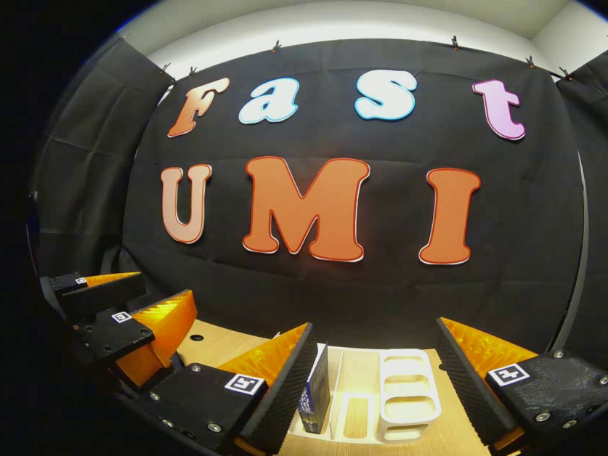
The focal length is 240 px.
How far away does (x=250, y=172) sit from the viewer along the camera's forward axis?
66.9cm

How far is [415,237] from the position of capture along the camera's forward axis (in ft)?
1.826

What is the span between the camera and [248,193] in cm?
68.9

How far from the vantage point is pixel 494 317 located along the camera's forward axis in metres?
0.501

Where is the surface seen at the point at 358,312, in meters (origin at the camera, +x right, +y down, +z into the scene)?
(0.149, 0.288, 0.637)

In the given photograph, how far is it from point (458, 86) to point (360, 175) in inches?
18.88

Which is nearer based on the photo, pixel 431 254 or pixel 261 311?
pixel 431 254

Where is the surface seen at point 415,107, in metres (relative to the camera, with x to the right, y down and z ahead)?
(0.297, -0.399, 0.524)

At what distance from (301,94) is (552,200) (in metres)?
0.912

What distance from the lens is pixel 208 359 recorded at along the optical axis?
59.1 cm

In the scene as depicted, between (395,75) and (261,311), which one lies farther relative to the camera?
(261,311)

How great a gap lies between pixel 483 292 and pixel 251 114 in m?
0.982

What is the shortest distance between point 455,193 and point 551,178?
39.3 cm

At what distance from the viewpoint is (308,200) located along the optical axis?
62.2 centimetres

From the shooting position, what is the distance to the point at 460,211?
1.670ft

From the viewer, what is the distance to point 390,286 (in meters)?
0.594

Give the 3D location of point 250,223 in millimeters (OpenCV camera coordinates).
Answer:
(-160, -15, 686)

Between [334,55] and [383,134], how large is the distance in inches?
16.67

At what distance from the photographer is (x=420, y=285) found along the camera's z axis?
0.568 metres

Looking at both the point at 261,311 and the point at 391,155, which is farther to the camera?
the point at 261,311

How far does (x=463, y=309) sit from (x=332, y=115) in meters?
0.773
